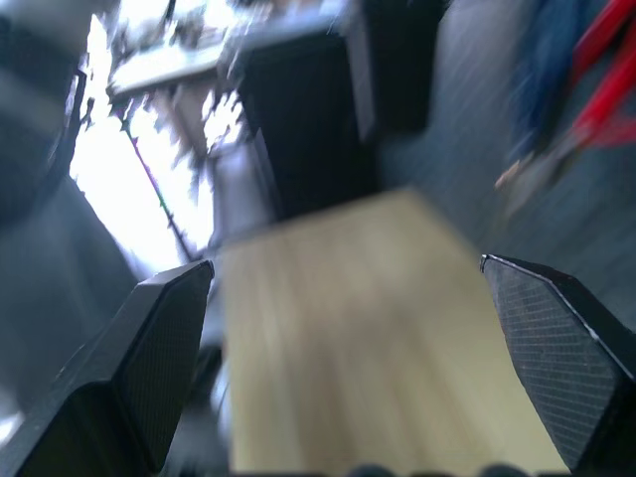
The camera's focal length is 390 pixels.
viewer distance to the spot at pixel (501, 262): 99 mm
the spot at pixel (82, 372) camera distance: 60 mm
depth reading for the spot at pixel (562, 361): 71 mm
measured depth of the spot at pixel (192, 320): 89 mm
